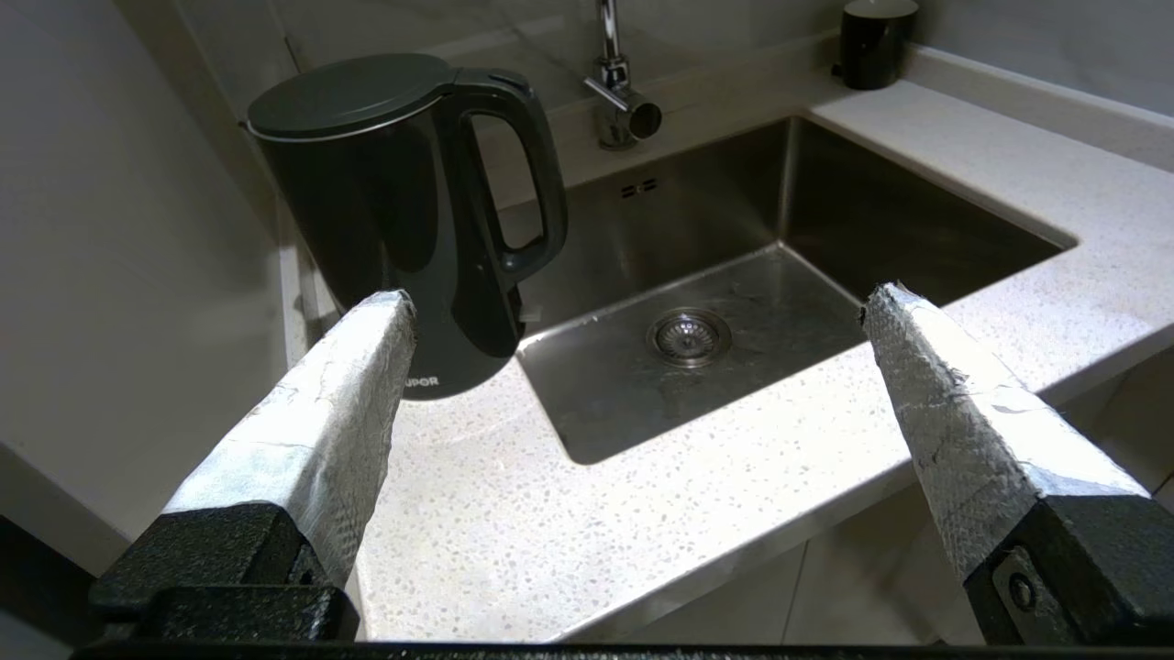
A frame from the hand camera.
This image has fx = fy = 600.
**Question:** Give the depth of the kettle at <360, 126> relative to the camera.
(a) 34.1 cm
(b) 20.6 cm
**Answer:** a

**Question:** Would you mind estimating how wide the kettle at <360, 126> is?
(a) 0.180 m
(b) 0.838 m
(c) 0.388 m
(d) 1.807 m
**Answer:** a

